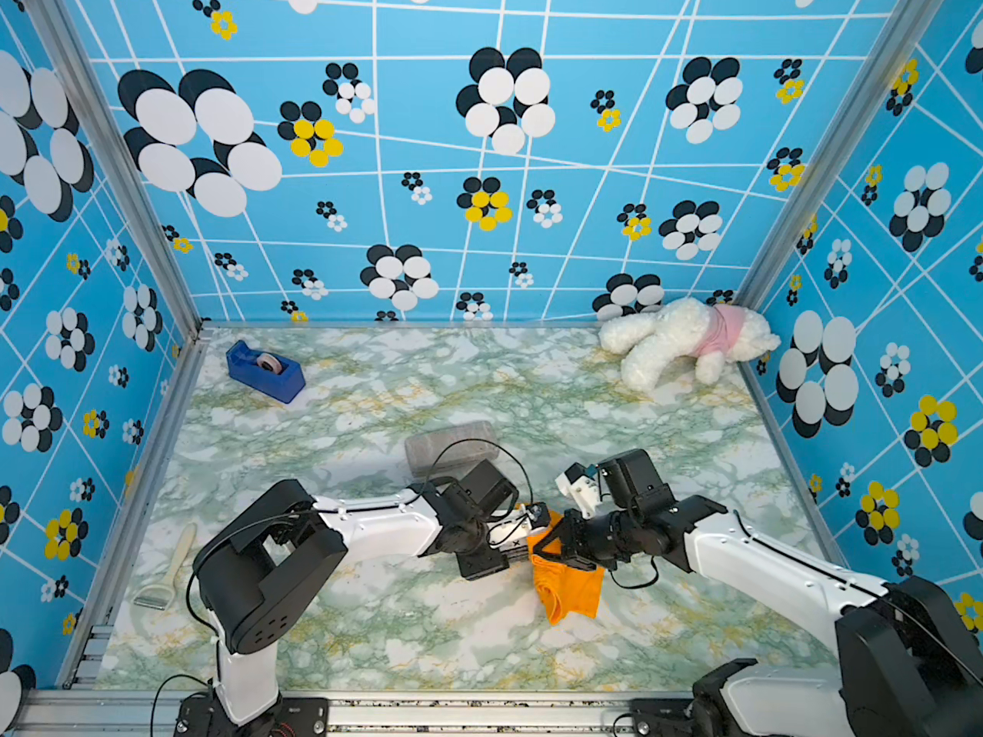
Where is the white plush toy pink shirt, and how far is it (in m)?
(712, 334), 1.076 m
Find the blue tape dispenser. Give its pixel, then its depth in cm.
(279, 378), 106.4 cm
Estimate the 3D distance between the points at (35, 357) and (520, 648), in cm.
80.3
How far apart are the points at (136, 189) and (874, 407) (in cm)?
126.3
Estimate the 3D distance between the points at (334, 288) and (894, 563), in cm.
106.1
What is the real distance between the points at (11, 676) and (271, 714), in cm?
38.1
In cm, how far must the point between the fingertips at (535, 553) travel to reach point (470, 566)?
10.6
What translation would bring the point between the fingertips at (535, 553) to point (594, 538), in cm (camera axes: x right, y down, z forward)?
6.2, -4.8, -9.0
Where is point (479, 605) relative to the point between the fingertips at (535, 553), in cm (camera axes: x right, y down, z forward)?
-8.2, 8.5, 1.7
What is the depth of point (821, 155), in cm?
94.4
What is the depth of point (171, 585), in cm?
87.0
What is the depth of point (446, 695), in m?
0.789
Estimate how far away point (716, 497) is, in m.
0.971
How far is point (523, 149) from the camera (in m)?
0.972
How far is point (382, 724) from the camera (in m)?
0.766
